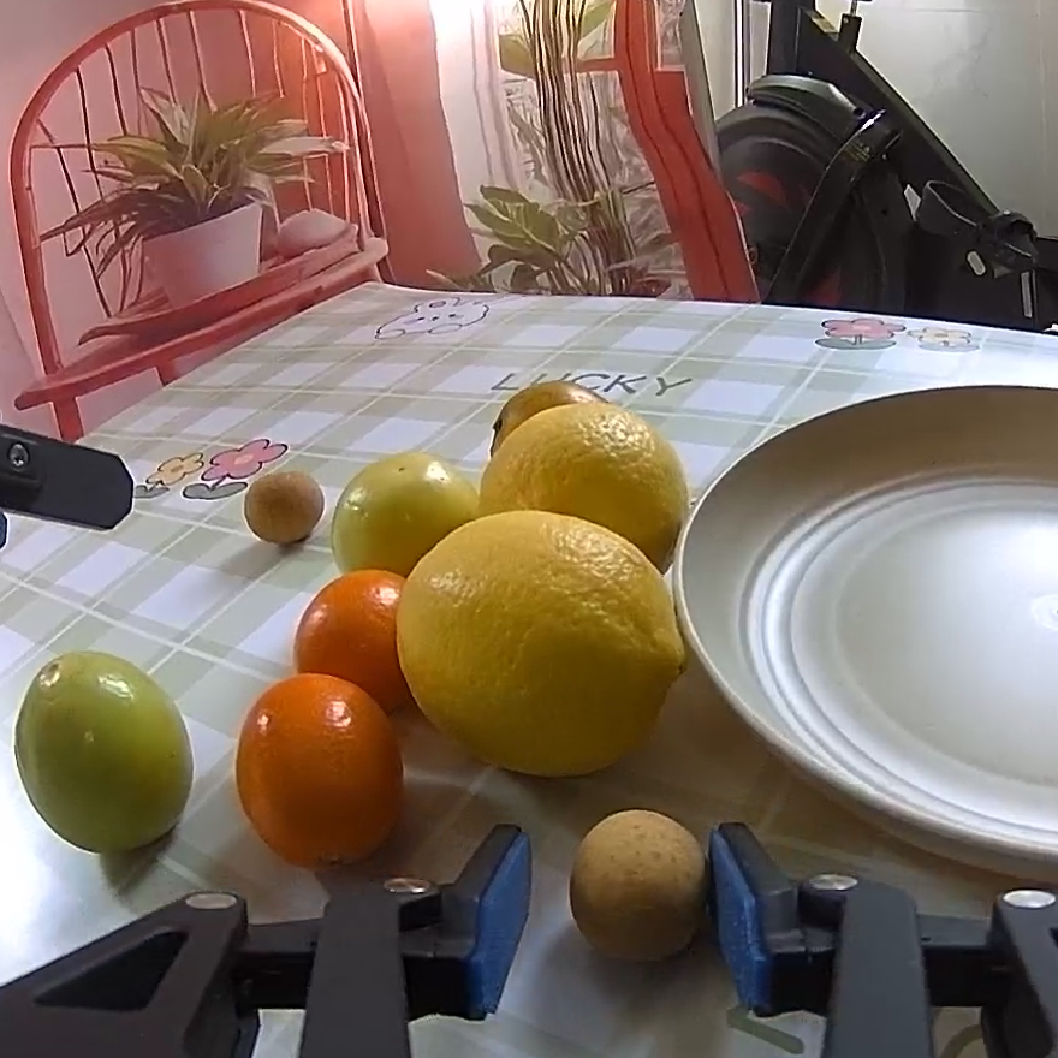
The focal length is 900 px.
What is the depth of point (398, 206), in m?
0.965
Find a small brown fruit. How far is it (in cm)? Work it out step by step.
Location: (285, 506)
Edges: (284, 470), (284, 546)
Apparent size = 546 − 470 = 76 px
Real size ≈ 2.7 cm
Depth = focal length × real size / apparent size = 900 × 2.7 / 76 = 32.0 cm
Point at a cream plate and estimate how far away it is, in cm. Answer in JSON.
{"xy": [920, 458], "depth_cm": 27.2}
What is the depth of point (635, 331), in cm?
44.2
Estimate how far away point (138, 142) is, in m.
0.725
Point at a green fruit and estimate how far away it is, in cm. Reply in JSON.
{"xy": [105, 753], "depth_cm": 17.6}
